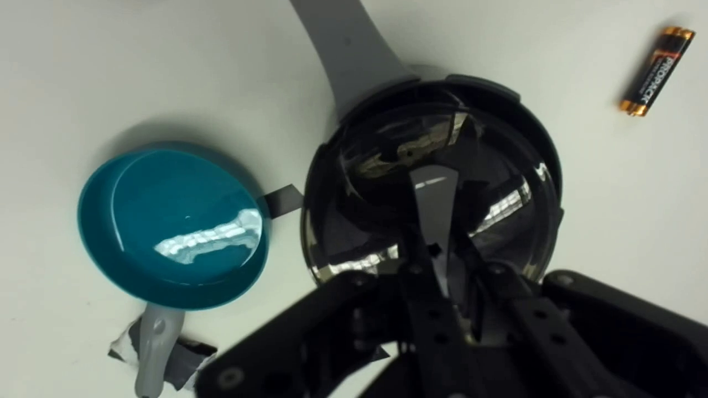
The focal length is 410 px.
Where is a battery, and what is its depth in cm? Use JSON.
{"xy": [658, 72], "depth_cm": 23.0}
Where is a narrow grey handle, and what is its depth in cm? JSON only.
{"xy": [436, 198], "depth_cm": 16.2}
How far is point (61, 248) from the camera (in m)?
0.280
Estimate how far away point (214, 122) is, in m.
0.245
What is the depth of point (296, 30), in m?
0.225
